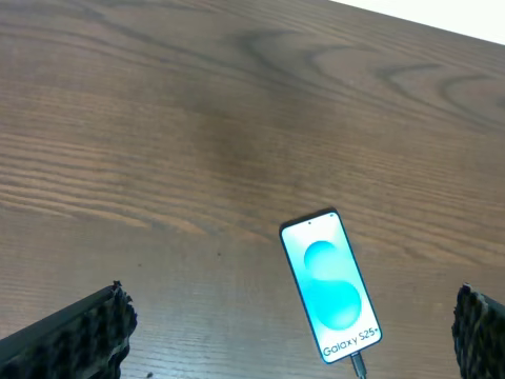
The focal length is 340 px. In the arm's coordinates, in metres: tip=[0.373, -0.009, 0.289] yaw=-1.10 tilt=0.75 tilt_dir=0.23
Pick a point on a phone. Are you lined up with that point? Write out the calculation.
Phone: at (317, 245)
Going straight down, the gripper lands at: (236, 290)
Gap right in the image: about 0.088 m
Gap up in the image: about 0.049 m
Image right, in the arm's axes = (cos(yaw), sin(yaw)) = (cos(-1.10), sin(-1.10)) = (0.454, -0.891)
Image up, in the arm's axes = (-sin(yaw), cos(yaw)) = (0.891, 0.454)
Move = gap right * image right + gap up * image up = 0.088 * (0.454, -0.891) + 0.049 * (0.891, 0.454) = (0.084, -0.056) m
Goal = tip + move = (0.373, -0.009) + (0.084, -0.056) = (0.457, -0.065) m
Length of the move = sqrt(0.084^2 + (-0.056)^2) = 0.101 m
Lined up (within 0.02 m)? 0.101 >= 0.02, so no
